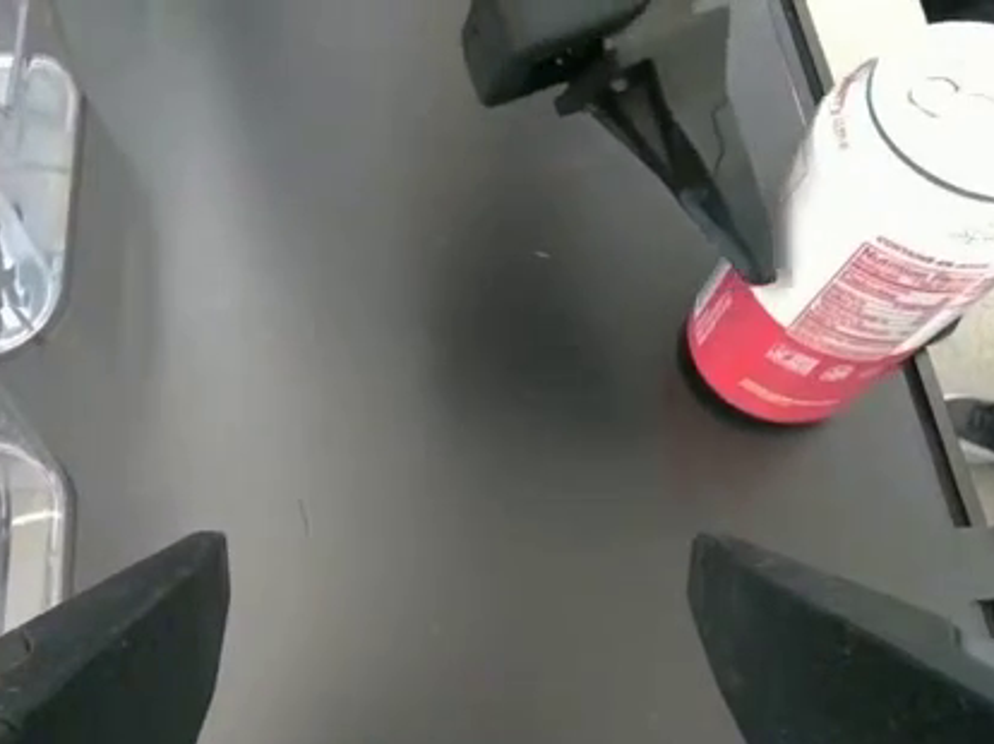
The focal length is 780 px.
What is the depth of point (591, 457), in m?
0.281
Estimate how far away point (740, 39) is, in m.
0.354
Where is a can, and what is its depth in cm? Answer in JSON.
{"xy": [956, 142], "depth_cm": 18.1}
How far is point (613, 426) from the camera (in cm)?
28.5
